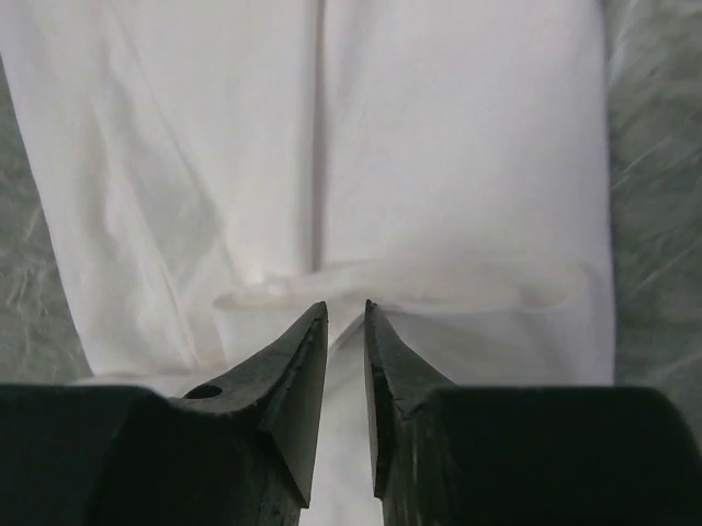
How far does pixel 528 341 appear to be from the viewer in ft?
0.486

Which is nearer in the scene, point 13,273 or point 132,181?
point 132,181

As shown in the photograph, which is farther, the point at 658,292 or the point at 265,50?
the point at 265,50

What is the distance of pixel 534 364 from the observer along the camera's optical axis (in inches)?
5.88

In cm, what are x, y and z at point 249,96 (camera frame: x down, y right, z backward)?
(-6.5, -4.3, -16.9)

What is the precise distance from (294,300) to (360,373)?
41 millimetres

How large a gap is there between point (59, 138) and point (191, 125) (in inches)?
2.93

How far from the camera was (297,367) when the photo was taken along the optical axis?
0.293 feet

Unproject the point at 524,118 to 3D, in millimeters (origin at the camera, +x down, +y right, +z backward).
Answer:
(-45, 53, -137)

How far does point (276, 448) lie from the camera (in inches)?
2.48

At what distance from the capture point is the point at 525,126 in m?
0.137

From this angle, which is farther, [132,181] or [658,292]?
[132,181]

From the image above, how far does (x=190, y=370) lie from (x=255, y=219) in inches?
3.36

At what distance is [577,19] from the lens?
0.410ft

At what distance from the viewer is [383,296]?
16.3 centimetres

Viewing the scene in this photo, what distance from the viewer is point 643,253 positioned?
133 millimetres

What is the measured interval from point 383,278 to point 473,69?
0.256ft
